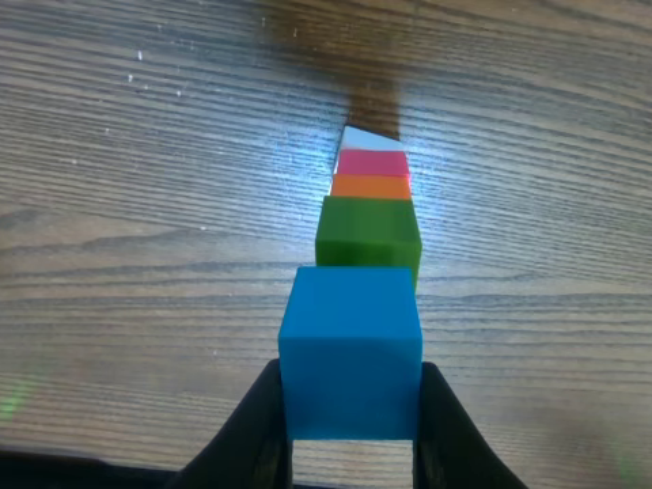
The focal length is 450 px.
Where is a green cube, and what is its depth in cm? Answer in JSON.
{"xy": [367, 226], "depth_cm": 11.0}
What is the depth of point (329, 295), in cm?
8.8
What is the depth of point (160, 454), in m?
0.313
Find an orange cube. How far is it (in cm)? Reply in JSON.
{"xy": [352, 185], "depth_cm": 13.8}
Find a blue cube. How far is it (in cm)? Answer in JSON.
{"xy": [349, 337], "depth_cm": 7.8}
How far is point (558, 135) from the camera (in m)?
0.197
